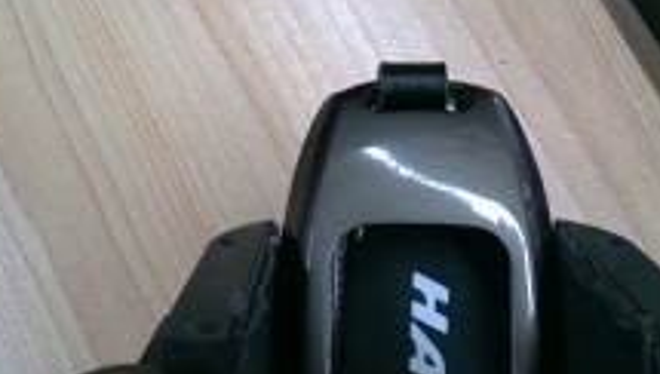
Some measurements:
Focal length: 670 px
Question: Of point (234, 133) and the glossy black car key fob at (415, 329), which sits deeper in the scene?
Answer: Probably point (234, 133).

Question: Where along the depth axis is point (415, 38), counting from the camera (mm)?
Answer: The camera is 188 millimeters from point (415, 38).

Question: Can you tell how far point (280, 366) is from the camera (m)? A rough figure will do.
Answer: It's 0.09 meters away.

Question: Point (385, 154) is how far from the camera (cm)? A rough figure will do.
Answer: 9 centimeters.

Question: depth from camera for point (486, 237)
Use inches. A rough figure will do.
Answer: 3 inches, roughly.

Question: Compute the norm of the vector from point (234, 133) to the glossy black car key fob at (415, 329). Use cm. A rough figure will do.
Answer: It's about 11 centimeters.

